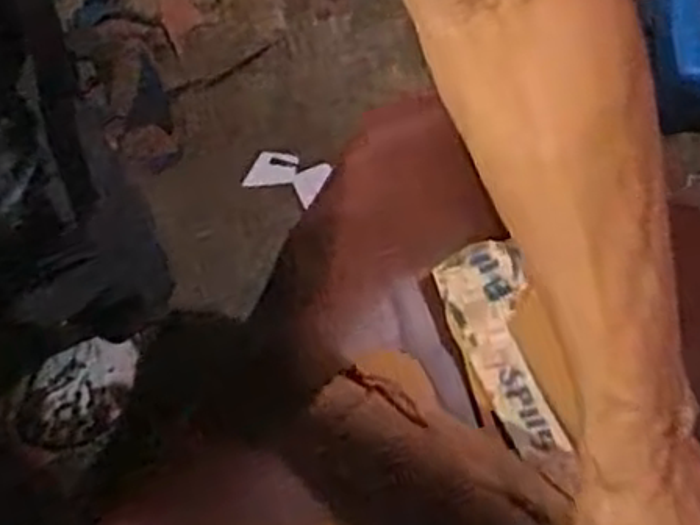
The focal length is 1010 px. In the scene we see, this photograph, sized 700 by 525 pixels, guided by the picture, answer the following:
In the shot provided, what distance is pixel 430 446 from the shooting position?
62.1 cm

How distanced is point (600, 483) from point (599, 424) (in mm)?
32

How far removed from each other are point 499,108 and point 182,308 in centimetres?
94.2

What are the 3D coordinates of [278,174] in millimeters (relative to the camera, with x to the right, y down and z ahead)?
(-95, -118, 1328)

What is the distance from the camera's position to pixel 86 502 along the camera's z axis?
1150 mm

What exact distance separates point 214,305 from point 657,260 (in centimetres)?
91.8

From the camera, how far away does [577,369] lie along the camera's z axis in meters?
0.43

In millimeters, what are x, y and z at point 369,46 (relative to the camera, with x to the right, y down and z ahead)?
(26, -299, 1384)

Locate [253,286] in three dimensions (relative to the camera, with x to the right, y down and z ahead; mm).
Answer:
(-124, 30, 1295)

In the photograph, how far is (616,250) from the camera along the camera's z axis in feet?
1.28

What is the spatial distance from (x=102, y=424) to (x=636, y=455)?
857 mm

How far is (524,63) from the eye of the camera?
13.56 inches

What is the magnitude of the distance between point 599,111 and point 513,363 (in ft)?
1.00

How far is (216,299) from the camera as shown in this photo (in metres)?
1.28

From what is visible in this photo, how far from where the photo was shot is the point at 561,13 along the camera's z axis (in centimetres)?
33.2

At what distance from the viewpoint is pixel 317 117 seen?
1362 millimetres

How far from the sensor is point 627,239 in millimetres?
391
